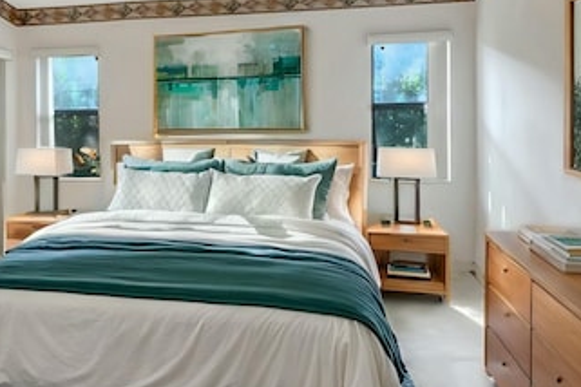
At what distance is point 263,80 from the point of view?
15.0 feet

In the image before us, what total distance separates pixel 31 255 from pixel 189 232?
0.84 meters

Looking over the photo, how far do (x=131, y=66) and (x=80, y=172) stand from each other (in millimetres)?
1176

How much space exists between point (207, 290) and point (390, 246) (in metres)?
2.11

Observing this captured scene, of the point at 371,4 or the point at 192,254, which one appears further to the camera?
the point at 371,4

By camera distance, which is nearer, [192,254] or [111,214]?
[192,254]

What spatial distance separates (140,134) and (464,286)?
3.13 m

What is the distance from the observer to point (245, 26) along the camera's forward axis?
15.0 ft

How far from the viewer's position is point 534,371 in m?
2.12

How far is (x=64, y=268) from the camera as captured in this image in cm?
245

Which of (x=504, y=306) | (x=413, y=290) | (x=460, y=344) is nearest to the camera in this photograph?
(x=504, y=306)

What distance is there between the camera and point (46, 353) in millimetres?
2296

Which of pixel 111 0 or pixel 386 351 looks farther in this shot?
pixel 111 0

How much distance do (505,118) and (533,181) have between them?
645 mm

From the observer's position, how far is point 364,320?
2.09 m

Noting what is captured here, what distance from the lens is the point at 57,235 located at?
2977 mm

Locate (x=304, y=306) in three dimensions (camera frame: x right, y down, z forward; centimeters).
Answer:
(5, 43, 213)

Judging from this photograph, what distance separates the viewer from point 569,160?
8.07 ft

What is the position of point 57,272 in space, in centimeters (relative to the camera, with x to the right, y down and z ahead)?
(-107, 35, 241)

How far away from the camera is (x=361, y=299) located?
226cm

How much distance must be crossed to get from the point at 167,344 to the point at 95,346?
318 millimetres

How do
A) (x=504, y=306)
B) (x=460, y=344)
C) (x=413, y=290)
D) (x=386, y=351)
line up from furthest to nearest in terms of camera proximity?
(x=413, y=290) → (x=460, y=344) → (x=504, y=306) → (x=386, y=351)

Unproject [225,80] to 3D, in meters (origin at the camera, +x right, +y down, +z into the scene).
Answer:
(-0.60, -1.04, 4.65)
